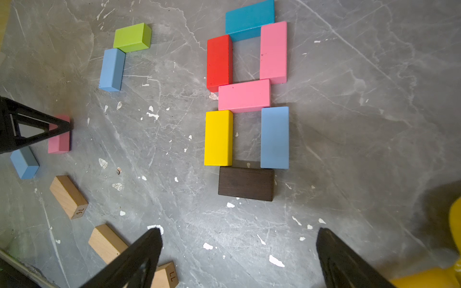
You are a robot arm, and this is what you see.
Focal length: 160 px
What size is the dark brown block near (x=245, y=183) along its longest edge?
5.8 cm.
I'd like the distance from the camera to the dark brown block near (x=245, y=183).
17.1 cm.
